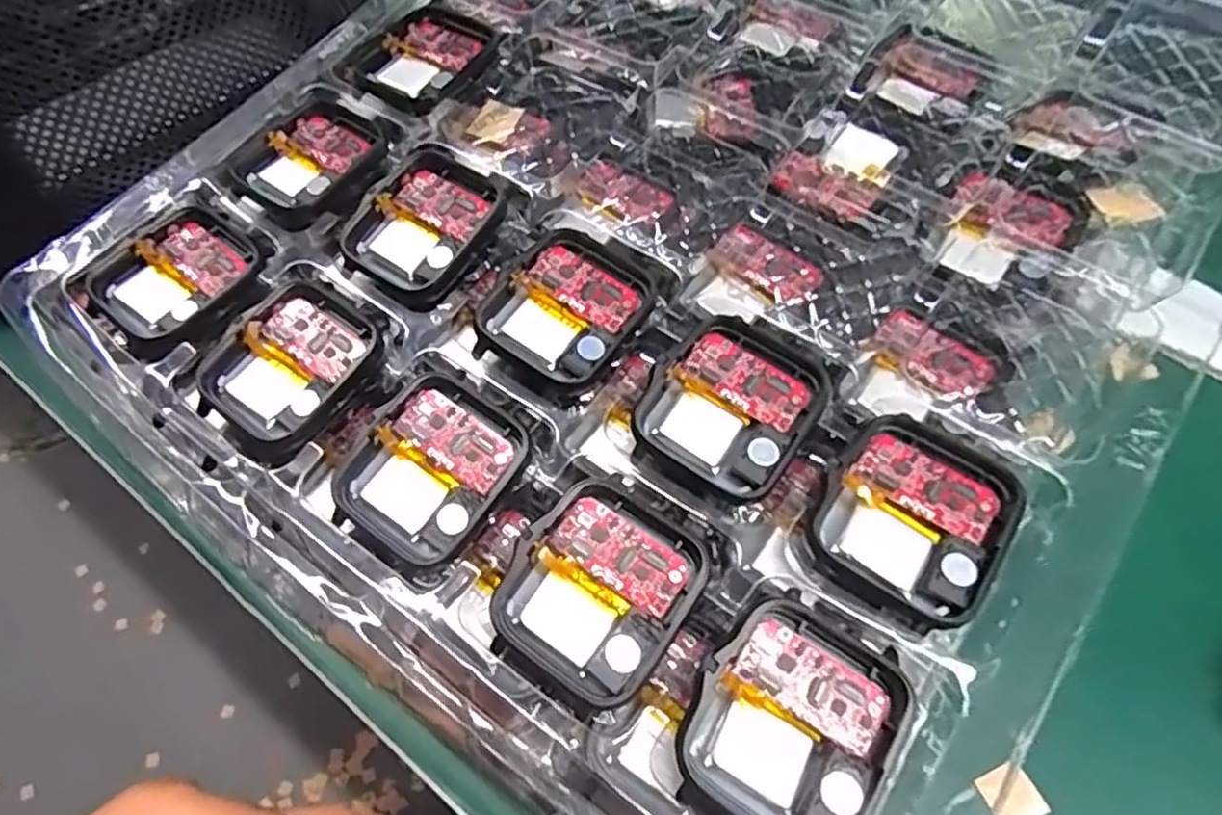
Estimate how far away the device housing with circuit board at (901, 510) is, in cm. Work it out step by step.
Edge pixels: (828, 472), (998, 570)
Physical span: about 4.5 cm
Span in pixels = sqrt((998 - 828)^2 + (570 - 472)^2) = 196 px
Focal length: about 700 px
Depth = focal length * physical span / span in pixels = 700 * 4.5 / 196 = 16.1 cm
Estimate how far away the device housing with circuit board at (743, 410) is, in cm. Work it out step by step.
Edge pixels: (778, 336), (695, 490)
Physical span: about 4.4 cm
Span in pixels = sqrt((778 - 695)^2 + (490 - 336)^2) = 175 px
Depth = focal length * physical span / span in pixels = 700 * 4.4 / 175 = 17.6 cm
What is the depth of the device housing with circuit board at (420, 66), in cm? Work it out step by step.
Edge pixels: (338, 72), (501, 35)
Physical span: about 5.7 cm
Span in pixels = sqrt((501 - 338)^2 + (72 - 35)^2) = 167 px
Depth = focal length * physical span / span in pixels = 700 * 5.7 / 167 = 23.9 cm
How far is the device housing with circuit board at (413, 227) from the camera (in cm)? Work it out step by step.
Edge pixels: (477, 171), (383, 291)
Physical span: about 4.5 cm
Span in pixels = sqrt((477 - 383)^2 + (291 - 171)^2) = 152 px
Depth = focal length * physical span / span in pixels = 700 * 4.5 / 152 = 20.7 cm
